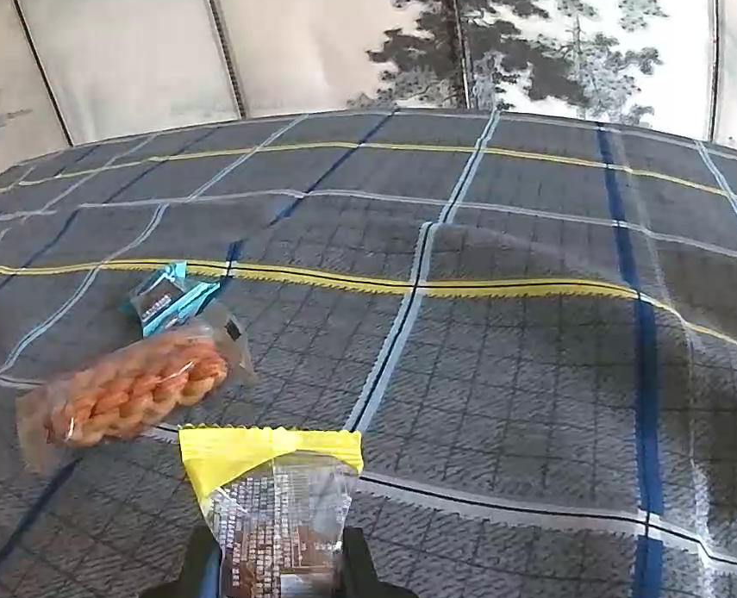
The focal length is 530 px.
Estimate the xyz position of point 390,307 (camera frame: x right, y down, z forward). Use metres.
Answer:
(0.010, 0.004, 0.245)

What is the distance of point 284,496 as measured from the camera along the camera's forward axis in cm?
10.7

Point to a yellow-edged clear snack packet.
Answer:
[276, 513]

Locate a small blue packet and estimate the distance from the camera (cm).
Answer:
(169,302), 23.7 cm

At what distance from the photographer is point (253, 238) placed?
31.9cm

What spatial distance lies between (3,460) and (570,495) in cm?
22.7

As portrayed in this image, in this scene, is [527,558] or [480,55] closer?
[527,558]

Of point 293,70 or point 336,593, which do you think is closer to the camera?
point 336,593

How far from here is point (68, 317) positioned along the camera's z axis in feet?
0.910

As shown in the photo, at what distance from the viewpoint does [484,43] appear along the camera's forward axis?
0.868m

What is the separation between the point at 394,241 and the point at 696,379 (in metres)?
0.174

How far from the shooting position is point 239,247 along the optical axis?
0.310 meters

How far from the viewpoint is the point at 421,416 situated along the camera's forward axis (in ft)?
0.615

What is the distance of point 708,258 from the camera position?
0.870ft

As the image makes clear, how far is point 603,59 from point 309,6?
54.7 centimetres

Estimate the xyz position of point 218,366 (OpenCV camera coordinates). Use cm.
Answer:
(-5.8, 2.6, 20.0)

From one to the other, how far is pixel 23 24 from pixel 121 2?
12.26 inches

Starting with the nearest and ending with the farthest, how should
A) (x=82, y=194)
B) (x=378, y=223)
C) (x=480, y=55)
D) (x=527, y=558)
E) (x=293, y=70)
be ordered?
(x=527, y=558) → (x=378, y=223) → (x=82, y=194) → (x=480, y=55) → (x=293, y=70)

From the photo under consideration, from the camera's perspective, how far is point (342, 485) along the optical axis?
11.2cm
